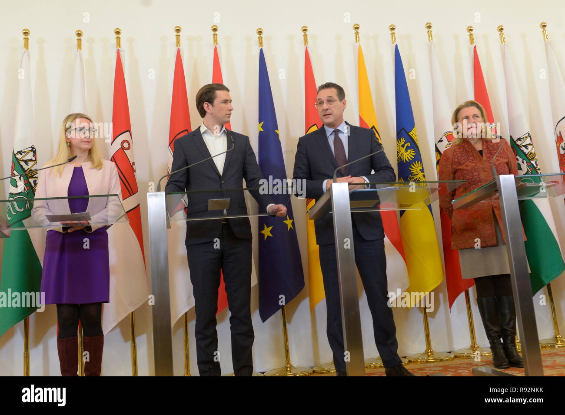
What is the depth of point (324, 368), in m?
3.557
